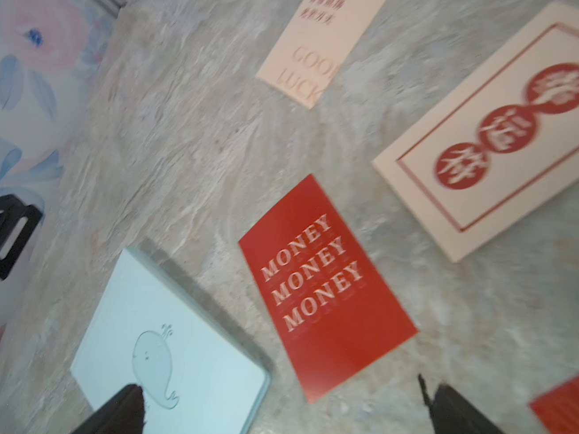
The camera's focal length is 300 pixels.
1. Check this for me: is the red card at (339, 316) narrower than 20 cm?
Yes
2. From the camera's view, to reach the pale blue album at (153, 342), which way must the red-and-cream card at (573, 89) travel horizontally?
left
3. In relation to the red card at (339, 316), is the red-and-cream card at (573, 89) right or left in the image?
right
4. Which way in the image, up or down, should the robot move the pale blue album at (153, 342) to put it at the red-and-cream card at (573, 89)?
up
